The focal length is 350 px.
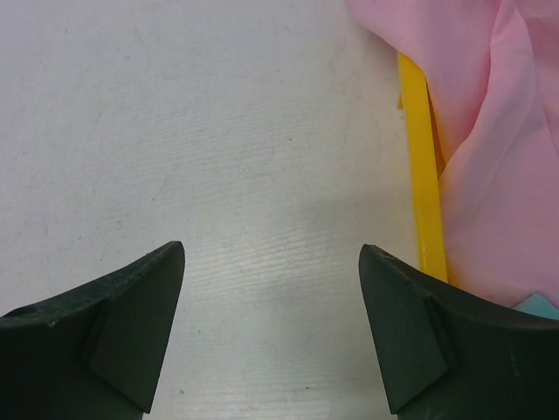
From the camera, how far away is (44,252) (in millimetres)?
284

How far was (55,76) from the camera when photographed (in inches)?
13.00

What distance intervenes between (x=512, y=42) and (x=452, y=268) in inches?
4.96

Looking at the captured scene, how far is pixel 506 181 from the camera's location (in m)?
0.194

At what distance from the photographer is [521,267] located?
18.7 cm

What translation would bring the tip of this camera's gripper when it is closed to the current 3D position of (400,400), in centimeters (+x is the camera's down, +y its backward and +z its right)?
(3.8, 4.8, 3.9)

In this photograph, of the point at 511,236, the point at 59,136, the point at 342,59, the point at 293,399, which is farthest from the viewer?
the point at 59,136

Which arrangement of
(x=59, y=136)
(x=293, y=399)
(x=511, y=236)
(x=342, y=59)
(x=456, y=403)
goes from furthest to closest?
1. (x=59, y=136)
2. (x=342, y=59)
3. (x=293, y=399)
4. (x=511, y=236)
5. (x=456, y=403)

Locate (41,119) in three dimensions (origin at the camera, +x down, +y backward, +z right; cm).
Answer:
(-8.4, -32.1, -22.3)

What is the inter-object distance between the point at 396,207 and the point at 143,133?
213mm

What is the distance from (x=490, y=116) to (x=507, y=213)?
0.182 feet

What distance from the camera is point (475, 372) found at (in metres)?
0.064

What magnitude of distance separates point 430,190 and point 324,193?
0.083 m

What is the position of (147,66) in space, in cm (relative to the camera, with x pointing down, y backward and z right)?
(-12.8, -30.8, -11.8)

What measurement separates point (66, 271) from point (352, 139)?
0.811 ft

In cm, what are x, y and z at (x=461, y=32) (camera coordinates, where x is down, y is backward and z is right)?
(-9.6, -18.6, 10.1)

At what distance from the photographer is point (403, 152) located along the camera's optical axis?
0.779 feet

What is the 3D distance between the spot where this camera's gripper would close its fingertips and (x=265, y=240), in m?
0.096

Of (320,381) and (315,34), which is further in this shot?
(315,34)

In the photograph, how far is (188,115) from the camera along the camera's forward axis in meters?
0.285

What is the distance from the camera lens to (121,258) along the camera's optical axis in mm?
267

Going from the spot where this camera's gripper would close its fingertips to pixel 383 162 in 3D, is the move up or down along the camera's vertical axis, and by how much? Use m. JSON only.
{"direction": "up", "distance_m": 0.051}

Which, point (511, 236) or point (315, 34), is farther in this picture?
point (315, 34)

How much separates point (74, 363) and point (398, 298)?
0.277ft

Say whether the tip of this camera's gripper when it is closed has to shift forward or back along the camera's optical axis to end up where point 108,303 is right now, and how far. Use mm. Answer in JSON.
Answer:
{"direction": "back", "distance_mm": 67}

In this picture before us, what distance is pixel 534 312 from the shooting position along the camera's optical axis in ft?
0.582
